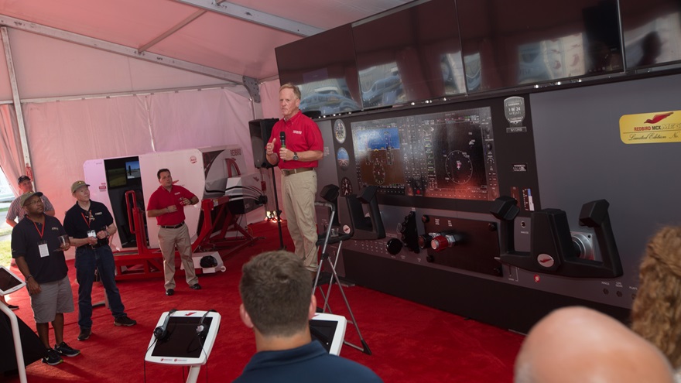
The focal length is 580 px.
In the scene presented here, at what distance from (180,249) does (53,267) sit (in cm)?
242

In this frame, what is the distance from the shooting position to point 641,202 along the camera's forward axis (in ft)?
12.5

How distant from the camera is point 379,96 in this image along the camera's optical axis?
5.92m

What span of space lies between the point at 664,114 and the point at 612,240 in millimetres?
843

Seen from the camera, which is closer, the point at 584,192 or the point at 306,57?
the point at 584,192

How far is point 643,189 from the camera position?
3771 mm

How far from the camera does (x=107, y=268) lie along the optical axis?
6.41 meters

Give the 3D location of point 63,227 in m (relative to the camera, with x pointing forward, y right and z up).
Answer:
(5.89, -2.80, -0.37)

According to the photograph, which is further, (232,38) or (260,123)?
(232,38)

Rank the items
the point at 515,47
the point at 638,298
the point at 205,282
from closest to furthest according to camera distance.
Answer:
the point at 638,298, the point at 515,47, the point at 205,282

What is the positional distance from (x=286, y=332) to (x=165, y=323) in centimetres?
152

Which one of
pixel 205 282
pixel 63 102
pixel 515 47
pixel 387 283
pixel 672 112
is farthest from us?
pixel 63 102

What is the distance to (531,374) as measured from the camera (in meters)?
0.83

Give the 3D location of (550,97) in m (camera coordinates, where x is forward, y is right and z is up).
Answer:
(4.22, 1.52, 0.68)

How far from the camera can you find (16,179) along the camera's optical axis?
1081cm

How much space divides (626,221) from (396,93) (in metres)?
2.52

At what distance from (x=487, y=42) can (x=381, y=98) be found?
1523 mm

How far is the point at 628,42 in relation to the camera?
367 cm

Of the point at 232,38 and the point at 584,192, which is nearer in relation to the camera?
the point at 584,192

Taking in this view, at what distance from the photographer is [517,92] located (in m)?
4.43

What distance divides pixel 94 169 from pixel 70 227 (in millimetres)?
4079

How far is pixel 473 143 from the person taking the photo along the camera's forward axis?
16.1 feet

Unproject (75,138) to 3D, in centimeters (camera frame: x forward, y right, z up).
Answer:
(1126, -511, 102)
